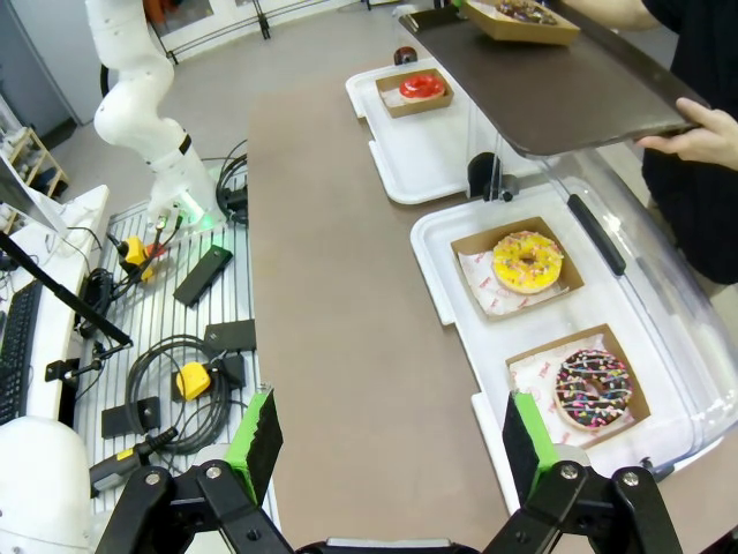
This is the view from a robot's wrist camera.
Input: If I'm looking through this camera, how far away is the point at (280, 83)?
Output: 2773 mm
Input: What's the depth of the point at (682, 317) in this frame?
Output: 306 mm
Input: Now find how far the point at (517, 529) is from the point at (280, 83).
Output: 3180 mm
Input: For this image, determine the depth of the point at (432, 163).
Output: 702 mm
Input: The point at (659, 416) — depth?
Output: 403 mm
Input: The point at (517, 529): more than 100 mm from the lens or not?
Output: no
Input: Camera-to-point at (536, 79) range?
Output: 422 mm
